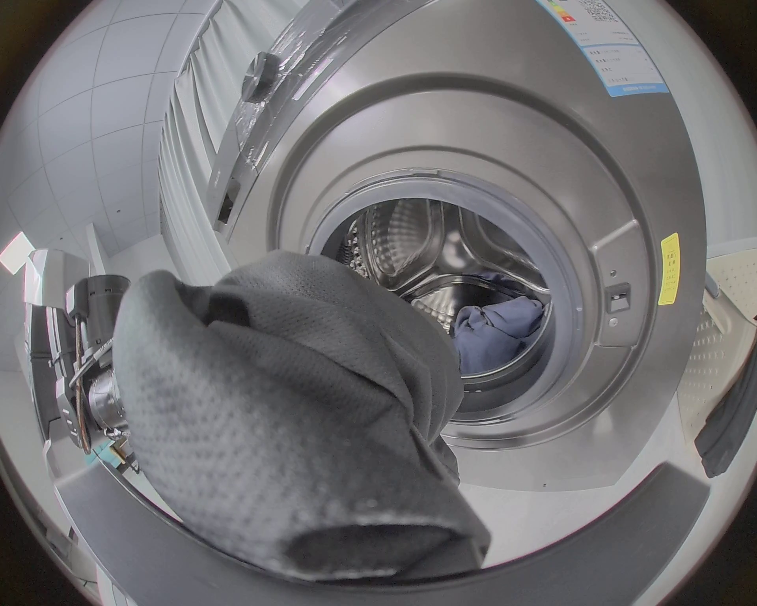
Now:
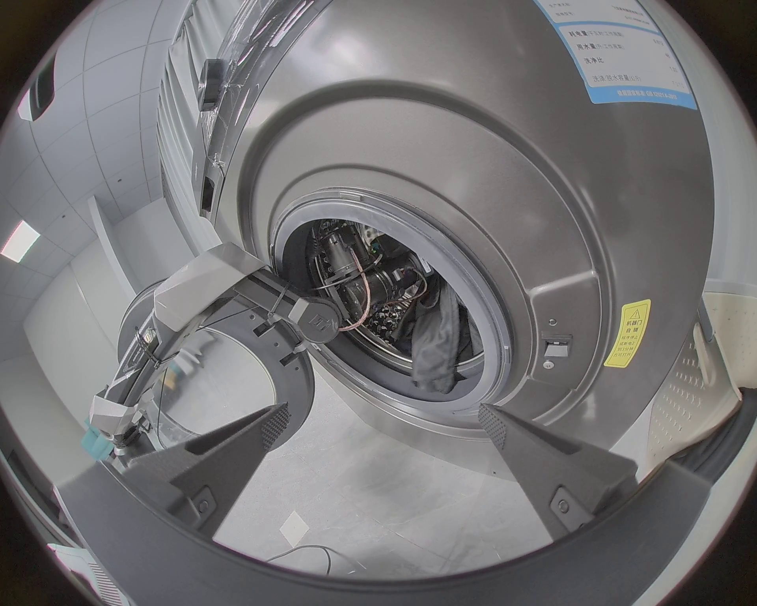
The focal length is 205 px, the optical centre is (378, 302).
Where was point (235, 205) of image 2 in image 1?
[267, 203]
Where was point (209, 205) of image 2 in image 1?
[226, 216]
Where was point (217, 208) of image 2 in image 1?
[236, 217]
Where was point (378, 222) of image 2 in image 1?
[455, 195]
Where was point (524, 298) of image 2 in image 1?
[588, 256]
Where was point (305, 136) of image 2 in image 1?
[372, 122]
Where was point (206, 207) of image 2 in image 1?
[223, 218]
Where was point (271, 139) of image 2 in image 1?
[330, 127]
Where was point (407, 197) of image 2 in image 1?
[481, 172]
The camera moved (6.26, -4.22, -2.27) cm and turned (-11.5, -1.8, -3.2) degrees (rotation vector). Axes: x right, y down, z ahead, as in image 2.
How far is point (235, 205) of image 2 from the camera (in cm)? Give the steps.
Same point in image 1: (267, 203)
Lens distortion: too large to triangulate
Depth by eye ≈ 22.5 cm
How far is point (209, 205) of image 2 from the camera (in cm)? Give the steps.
Same point in image 1: (226, 216)
Lens distortion: too large to triangulate
Depth by eye ≈ 28.5 cm
